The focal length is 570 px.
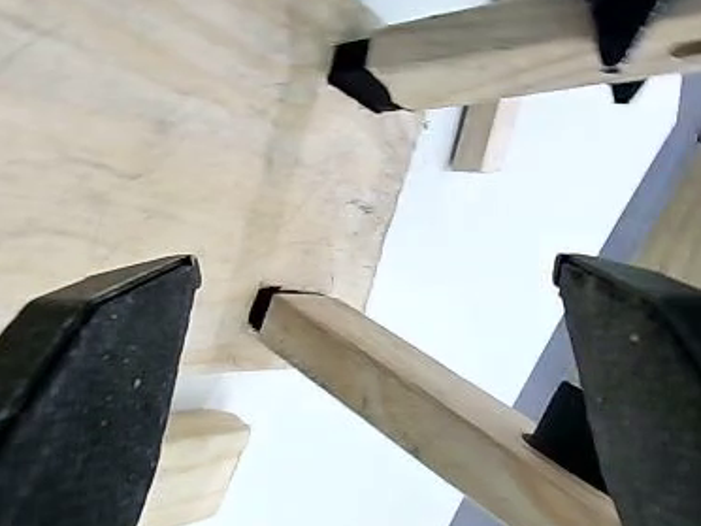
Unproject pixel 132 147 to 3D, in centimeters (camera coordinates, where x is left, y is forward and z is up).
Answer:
(6.2, 16.6, 3.3)

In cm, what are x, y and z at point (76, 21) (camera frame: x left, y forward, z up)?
(6.9, 14.6, 6.1)

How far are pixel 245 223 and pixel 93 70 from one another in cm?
7.0

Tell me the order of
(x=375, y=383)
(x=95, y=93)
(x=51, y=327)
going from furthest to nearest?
(x=375, y=383), (x=95, y=93), (x=51, y=327)

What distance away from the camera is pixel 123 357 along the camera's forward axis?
7.9 centimetres

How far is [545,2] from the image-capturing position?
0.172m

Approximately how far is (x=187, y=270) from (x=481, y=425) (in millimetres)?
110

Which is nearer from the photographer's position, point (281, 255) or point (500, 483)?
point (500, 483)

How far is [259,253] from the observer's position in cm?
21.2

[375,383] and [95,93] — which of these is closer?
[95,93]

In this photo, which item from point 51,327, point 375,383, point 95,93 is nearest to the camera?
point 51,327

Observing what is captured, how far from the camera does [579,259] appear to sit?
0.309 feet

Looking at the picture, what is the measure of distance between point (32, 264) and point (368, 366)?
4.04 inches

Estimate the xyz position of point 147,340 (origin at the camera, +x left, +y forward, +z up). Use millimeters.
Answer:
(30, 87, -11)

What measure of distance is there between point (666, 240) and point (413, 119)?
0.128 metres

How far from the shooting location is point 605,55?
16.3cm

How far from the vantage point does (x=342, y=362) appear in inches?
7.84

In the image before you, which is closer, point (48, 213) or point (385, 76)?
point (48, 213)

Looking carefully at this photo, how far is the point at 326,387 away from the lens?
0.204m

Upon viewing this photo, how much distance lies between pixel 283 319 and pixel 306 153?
0.205ft

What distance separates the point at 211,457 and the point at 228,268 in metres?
0.071

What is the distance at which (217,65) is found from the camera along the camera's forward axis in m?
0.178

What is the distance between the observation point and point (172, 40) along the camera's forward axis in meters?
0.165
